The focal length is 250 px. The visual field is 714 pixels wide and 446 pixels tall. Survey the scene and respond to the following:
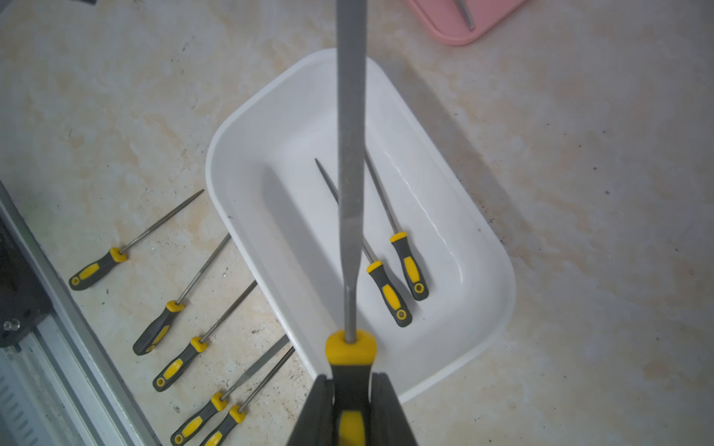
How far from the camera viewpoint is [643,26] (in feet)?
0.748

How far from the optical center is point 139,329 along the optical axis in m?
0.275

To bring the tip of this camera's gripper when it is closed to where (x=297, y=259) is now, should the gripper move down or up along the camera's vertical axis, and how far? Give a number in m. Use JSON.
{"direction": "up", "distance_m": 0.025}

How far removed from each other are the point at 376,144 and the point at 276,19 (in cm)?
17.5

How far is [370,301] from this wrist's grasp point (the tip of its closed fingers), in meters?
0.147

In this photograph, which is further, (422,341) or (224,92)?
(224,92)

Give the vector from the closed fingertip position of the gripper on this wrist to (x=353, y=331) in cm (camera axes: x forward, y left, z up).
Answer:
(-1.6, 0.0, 2.1)

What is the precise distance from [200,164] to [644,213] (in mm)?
434

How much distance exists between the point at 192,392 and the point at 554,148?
425mm

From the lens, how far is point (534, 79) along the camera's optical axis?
0.778 feet

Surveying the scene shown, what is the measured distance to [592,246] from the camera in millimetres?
224

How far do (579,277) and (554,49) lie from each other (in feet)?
0.654

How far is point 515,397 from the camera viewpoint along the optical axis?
22.4 cm

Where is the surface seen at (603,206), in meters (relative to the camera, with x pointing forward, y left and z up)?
(0.224, -0.226, 0.021)

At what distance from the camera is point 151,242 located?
11.02 inches

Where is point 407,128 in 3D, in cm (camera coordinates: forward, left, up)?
(19.5, -4.3, 7.5)

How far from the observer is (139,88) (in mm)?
294

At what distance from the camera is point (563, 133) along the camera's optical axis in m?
0.232

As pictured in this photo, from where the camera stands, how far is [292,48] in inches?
10.66

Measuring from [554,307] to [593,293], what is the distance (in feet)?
0.114

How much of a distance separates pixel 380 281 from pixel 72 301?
35.3 centimetres

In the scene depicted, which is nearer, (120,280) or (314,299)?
(314,299)

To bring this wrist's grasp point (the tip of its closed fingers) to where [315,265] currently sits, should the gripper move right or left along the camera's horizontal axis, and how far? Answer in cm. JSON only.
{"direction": "left", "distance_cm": 3.7}

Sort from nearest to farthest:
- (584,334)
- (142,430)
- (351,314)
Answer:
(351,314)
(584,334)
(142,430)

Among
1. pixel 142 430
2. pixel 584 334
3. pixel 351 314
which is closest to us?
pixel 351 314

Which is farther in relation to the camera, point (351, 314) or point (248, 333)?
point (248, 333)

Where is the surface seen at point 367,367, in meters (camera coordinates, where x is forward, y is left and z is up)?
(0.077, -0.005, -0.039)
